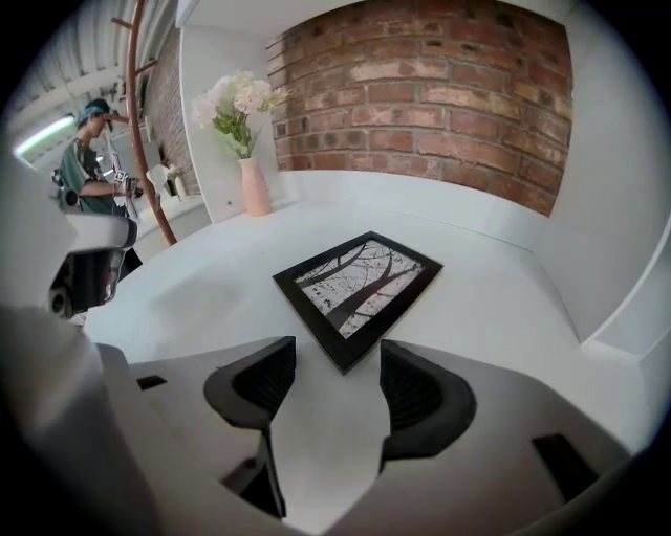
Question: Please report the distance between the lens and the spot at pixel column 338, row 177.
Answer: About 35.8 cm.

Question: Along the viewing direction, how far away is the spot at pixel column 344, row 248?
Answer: 20.9 cm or so.

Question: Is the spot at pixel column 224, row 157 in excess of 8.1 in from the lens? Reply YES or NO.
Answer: YES

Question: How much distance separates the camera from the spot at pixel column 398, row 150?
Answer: Looks like 32.1 cm.

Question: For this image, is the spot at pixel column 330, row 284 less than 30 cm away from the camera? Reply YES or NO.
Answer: YES

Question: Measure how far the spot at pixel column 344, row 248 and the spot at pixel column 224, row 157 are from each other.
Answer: approx 37.5 cm

